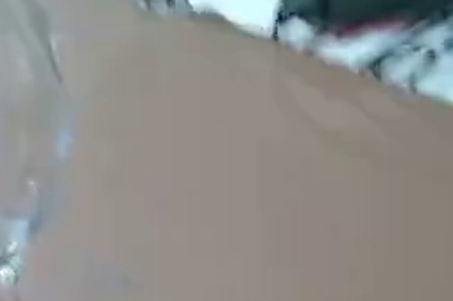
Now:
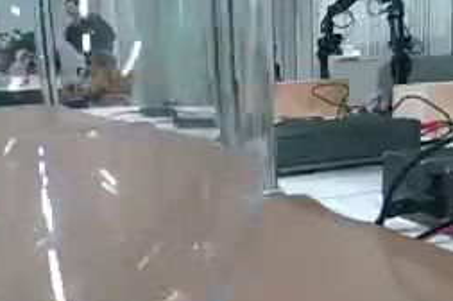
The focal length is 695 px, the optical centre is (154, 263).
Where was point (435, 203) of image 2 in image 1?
[323, 10]
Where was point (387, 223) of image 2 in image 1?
[282, 31]
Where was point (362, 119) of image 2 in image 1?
out of view
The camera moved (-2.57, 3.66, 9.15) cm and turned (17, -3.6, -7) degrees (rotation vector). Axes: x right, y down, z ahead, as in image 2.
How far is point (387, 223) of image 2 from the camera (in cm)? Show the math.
In image 1: (282, 31)
Lens distortion: small
With the camera's turn undone = (282, 31) rotated by (-17, 3.6, 7) degrees = (335, 262)
Parallax in x = 335 - 387 = -52 px
Pixels from centre = 335 - 154 = 181 px
Depth = (focal length * move right - pixels from centre * move ahead) / parallax = (695 * (-2.57) - 181 * 9.15) / (-52) = (-1786.15 - 1656.15) / (-52) = -3442.3 / (-52) = 66.2 cm
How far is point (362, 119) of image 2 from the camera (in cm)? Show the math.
In image 1: out of view, so can't triangulate
Depth by eye: about 98.2 cm
